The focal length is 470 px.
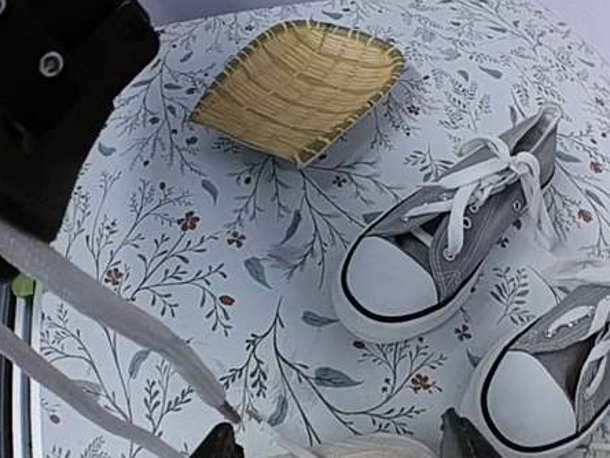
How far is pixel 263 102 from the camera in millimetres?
448

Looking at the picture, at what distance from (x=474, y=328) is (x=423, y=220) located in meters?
0.088

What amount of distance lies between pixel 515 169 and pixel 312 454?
240 mm

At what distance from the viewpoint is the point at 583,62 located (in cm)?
52.8

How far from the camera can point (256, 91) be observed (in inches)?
17.98

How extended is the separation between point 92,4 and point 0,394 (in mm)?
319

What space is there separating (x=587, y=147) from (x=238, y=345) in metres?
0.397

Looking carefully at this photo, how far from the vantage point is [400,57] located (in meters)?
0.459

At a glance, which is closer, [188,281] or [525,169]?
[525,169]

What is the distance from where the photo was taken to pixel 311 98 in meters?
0.462

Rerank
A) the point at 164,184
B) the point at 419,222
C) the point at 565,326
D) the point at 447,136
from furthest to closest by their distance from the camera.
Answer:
the point at 447,136, the point at 164,184, the point at 419,222, the point at 565,326

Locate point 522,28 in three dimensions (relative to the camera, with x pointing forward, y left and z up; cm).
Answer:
(57.6, -31.0, 28.6)

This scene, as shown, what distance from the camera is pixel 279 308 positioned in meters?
0.334

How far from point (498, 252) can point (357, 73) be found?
0.244 m

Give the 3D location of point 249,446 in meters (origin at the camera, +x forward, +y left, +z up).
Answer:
(0.275, 0.037, -0.138)

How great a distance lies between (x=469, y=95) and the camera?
0.477 metres

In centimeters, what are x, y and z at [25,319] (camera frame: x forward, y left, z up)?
(34.2, 23.5, -7.8)

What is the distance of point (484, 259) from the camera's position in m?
0.353

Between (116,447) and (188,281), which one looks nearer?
(116,447)

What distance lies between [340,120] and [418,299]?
7.42 inches

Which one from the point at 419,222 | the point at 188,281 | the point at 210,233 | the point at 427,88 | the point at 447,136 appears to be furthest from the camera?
the point at 427,88

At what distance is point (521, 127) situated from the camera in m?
0.362
